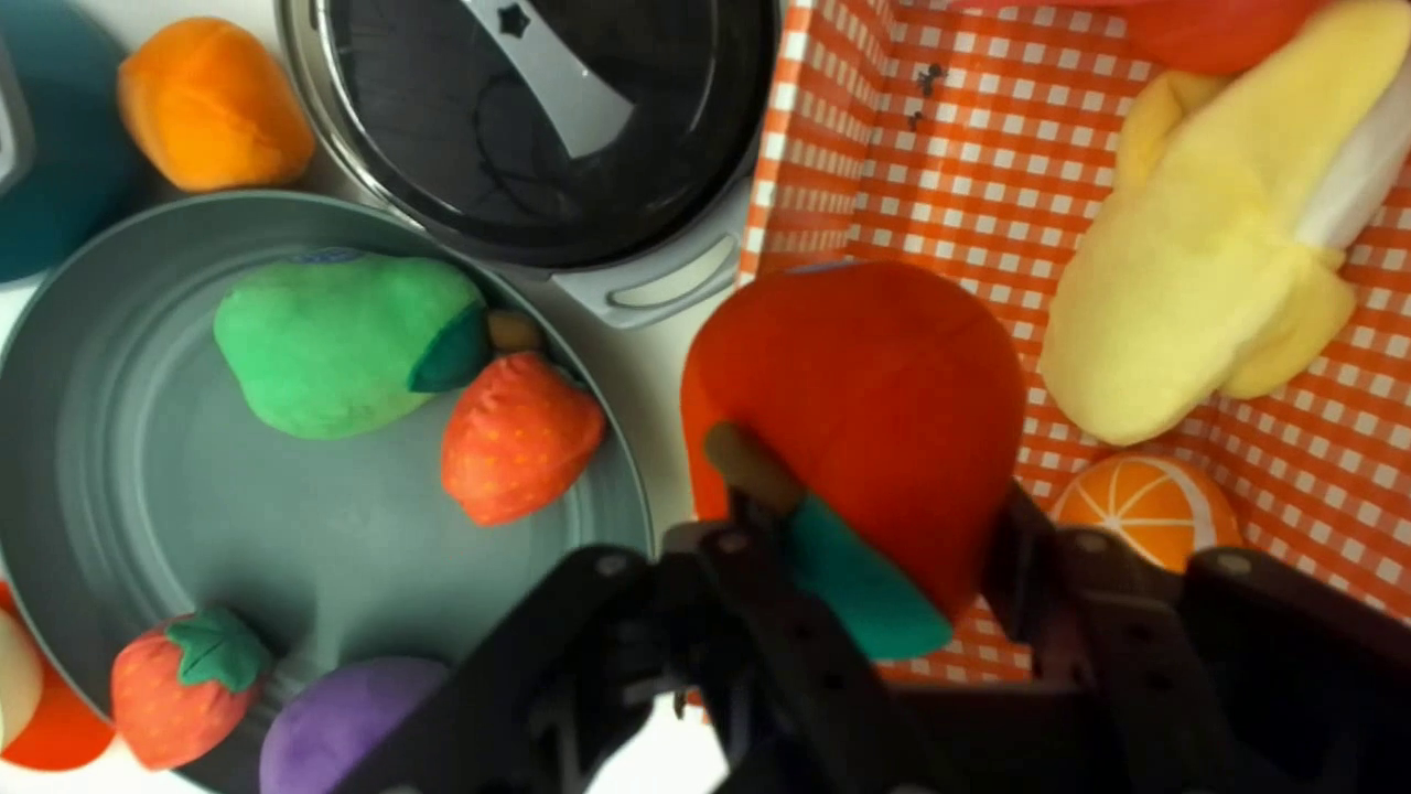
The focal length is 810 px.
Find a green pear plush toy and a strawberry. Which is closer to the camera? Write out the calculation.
Green pear plush toy: at (349, 326), depth ≈ 24.6 cm
Strawberry: at (189, 671), depth ≈ 30.1 cm
Compare the depths: 24.6 < 30.1
Closer: green pear plush toy
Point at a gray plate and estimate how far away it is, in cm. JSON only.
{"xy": [179, 511], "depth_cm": 32.8}
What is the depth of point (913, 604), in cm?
13.7
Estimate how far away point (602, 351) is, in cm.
29.7
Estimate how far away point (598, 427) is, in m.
0.272
